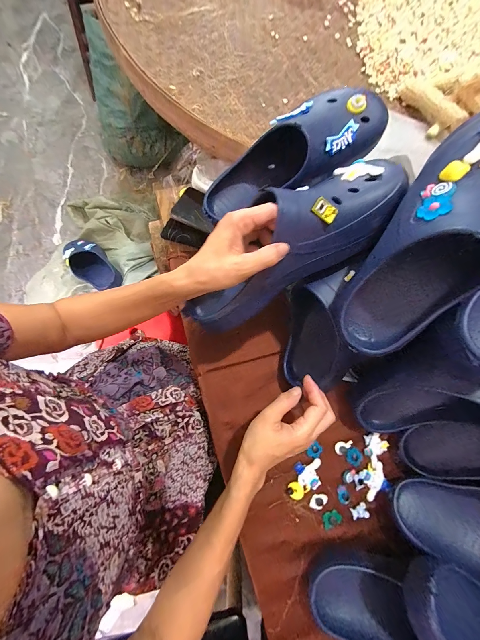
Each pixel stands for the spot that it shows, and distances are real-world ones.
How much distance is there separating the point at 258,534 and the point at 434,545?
24.4 cm

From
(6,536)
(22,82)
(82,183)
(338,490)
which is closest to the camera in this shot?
(6,536)

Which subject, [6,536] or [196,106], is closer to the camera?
[6,536]

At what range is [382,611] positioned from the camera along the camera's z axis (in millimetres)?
336

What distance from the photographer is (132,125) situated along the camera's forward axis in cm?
116.2

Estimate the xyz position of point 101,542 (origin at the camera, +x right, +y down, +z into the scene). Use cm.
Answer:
(-13.4, 21.6, 25.3)

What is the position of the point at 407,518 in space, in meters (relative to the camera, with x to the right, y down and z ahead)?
(0.243, 0.290, 0.379)

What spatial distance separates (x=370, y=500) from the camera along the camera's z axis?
0.411 metres

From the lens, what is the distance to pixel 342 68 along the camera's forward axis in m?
0.602

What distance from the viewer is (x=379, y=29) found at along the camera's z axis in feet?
1.993

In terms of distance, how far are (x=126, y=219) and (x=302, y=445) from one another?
1.060m

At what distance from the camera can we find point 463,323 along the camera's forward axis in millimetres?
247

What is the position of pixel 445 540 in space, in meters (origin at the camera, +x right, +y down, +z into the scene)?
(0.284, 0.304, 0.360)

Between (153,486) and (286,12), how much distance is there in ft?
3.388

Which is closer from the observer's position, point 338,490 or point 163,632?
point 163,632

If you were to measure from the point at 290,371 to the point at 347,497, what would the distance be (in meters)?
0.213

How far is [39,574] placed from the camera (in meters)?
0.189

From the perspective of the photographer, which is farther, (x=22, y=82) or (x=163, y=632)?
(x=22, y=82)

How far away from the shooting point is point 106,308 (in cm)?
31.5

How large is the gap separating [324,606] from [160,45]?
106.1cm

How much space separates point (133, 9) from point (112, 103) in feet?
2.031

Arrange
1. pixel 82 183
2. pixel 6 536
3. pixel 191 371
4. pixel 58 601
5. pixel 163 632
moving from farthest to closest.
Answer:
pixel 82 183, pixel 191 371, pixel 163 632, pixel 58 601, pixel 6 536

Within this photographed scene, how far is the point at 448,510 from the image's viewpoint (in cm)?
36.6
